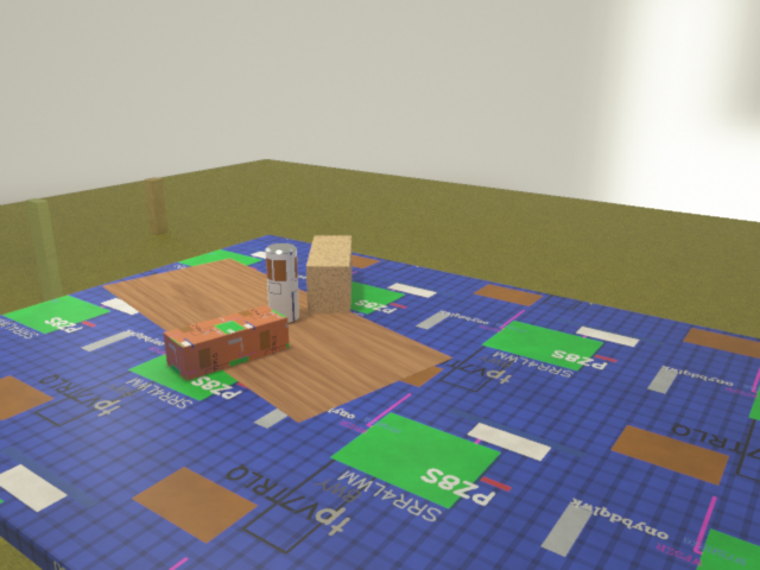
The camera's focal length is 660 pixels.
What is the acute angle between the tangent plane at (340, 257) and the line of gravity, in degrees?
90
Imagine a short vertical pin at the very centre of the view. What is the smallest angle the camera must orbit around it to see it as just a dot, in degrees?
71
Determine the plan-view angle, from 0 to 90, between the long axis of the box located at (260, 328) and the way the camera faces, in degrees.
50
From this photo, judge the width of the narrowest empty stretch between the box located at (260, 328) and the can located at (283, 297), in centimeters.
4
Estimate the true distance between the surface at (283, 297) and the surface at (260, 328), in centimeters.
13
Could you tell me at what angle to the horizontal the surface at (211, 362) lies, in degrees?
90
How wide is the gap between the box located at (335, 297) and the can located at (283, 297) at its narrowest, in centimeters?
2
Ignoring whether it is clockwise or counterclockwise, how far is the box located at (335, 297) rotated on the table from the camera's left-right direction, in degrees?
89
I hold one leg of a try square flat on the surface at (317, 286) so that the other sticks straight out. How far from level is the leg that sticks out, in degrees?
0
